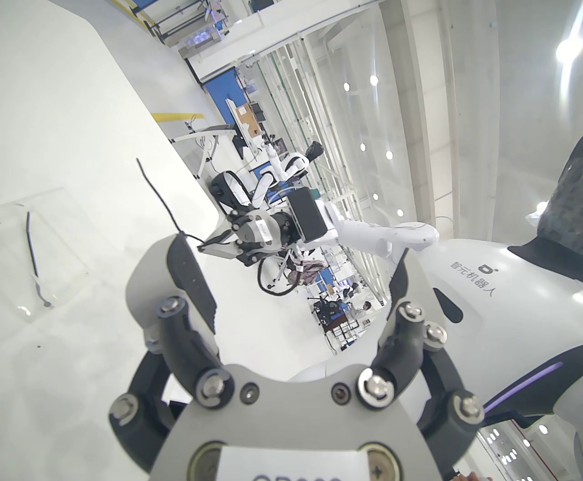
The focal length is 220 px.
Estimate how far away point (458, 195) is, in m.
4.021
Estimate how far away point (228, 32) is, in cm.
404.4
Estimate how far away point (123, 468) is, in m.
0.180
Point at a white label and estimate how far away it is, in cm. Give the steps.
Position in the image: (262, 224)
Edges: (260, 220), (269, 241)
Span in pixels = √((269 − 260)² + (241 − 220)²) = 23 px
Real span ≈ 3.6 cm
Distance from the camera = focal length × real span / span in pixels = 220 × 3.6 / 23 = 34.4 cm
